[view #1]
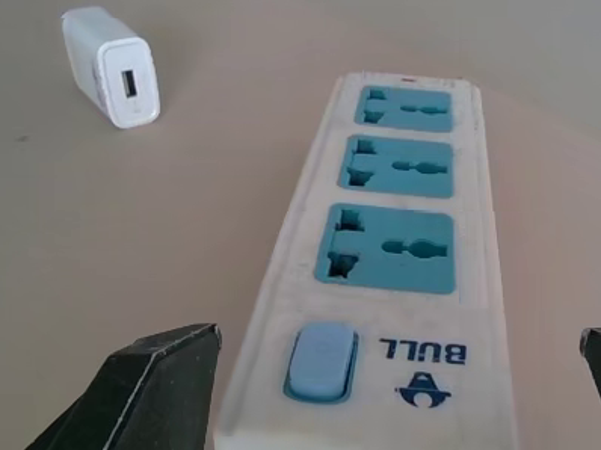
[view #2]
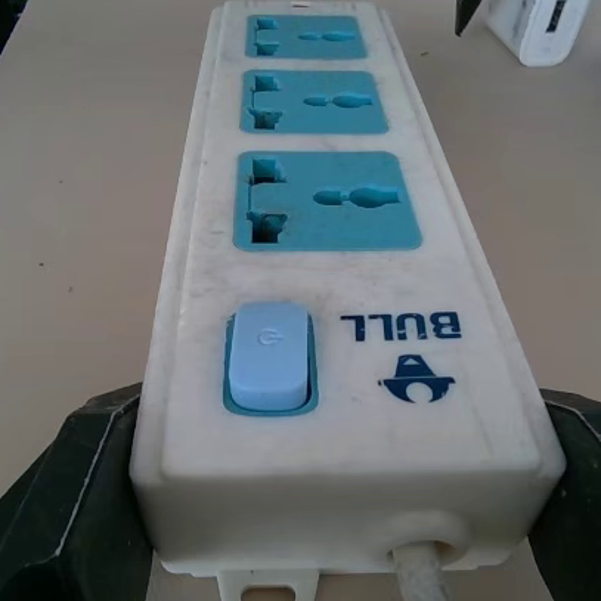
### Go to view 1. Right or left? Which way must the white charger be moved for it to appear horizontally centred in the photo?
right

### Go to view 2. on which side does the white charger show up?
right

